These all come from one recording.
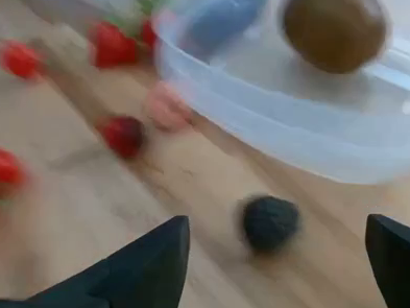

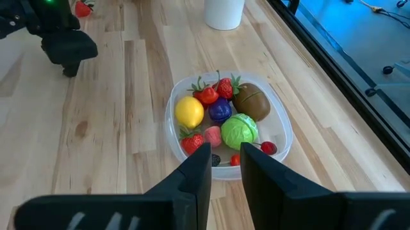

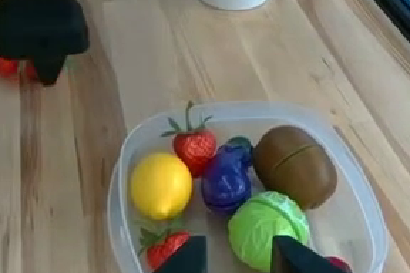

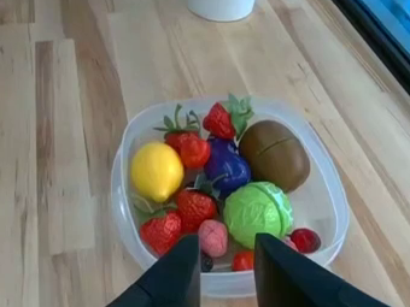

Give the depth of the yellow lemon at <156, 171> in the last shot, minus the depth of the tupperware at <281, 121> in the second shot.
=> -51 mm.
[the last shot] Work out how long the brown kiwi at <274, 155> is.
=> 65 mm.
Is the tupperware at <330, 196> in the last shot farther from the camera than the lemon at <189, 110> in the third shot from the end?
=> Yes.
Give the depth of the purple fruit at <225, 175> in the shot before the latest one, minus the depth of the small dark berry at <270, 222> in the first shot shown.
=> 180 mm.
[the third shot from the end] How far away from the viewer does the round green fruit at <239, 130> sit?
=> 289 mm.
